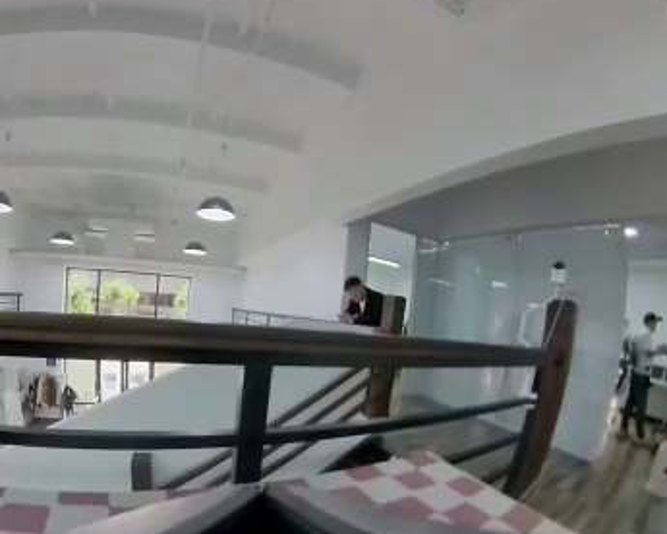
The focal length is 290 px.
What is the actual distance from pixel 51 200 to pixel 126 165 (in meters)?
1.737

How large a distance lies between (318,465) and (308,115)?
393.1 centimetres

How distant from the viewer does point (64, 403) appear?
3359 mm

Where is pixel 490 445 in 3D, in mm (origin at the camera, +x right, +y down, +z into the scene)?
(719, 711, 1093)

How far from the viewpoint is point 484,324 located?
383.2cm

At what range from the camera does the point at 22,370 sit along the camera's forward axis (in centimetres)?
303.5

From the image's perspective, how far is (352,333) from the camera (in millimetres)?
654

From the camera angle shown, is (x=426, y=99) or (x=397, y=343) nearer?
(x=397, y=343)

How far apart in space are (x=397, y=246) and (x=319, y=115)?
6.813 feet

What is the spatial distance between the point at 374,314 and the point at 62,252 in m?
5.244

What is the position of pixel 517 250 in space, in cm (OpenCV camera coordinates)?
(230.4, -28.6, 366.1)

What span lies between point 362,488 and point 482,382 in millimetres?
3679

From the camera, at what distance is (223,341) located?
0.476 meters

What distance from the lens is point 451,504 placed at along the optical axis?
1.452ft

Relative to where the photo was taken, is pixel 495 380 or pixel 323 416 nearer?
pixel 323 416

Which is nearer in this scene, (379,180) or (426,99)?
(426,99)

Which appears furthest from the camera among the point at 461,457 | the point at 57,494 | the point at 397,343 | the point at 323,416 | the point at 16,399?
the point at 16,399

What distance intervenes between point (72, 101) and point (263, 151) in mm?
2682

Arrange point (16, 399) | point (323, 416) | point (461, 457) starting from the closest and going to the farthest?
point (461, 457), point (323, 416), point (16, 399)

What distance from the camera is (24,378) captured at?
3.023m

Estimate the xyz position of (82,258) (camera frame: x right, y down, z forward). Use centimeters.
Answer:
(-427.3, -39.9, 396.5)

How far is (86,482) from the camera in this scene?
97.0 centimetres

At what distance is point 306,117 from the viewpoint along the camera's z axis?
12.416ft
